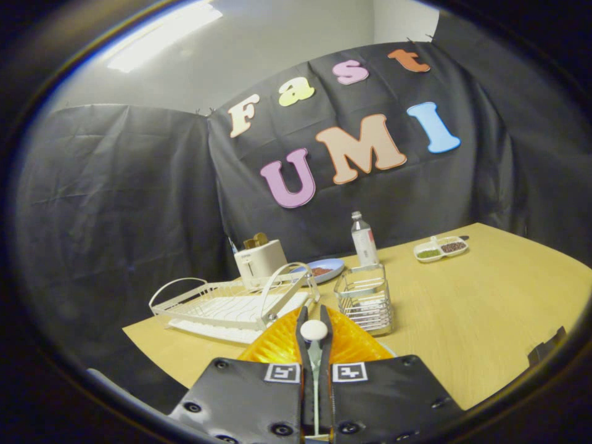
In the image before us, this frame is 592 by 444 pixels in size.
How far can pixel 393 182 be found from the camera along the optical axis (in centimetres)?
77.5

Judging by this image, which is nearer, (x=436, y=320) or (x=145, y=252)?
(x=436, y=320)

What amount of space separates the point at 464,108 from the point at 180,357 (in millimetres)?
1320

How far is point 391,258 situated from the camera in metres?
0.56

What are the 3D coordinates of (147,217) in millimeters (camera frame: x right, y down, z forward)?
(-749, -33, 812)

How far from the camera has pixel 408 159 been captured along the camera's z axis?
0.72 m

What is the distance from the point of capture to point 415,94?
0.62 metres

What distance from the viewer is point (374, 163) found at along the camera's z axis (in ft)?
2.63

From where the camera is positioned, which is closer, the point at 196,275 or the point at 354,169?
the point at 354,169

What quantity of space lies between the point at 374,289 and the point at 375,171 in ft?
2.34

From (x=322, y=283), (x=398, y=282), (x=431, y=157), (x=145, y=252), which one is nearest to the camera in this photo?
(x=398, y=282)

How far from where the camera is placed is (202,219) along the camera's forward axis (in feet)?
3.58

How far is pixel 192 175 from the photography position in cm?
108.0

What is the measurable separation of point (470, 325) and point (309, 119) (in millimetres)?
1074

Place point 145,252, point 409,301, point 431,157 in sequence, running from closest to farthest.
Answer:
point 409,301
point 431,157
point 145,252

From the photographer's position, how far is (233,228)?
1.20m

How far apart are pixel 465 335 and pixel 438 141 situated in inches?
32.86

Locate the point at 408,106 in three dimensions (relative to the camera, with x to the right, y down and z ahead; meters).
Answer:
(0.484, -0.615, 0.662)

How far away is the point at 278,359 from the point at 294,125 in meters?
1.09

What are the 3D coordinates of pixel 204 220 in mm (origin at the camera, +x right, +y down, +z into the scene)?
(-538, -15, 1099)

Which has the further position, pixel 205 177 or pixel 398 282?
pixel 205 177

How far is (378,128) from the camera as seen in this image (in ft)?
2.48

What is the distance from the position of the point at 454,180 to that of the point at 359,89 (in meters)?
0.67
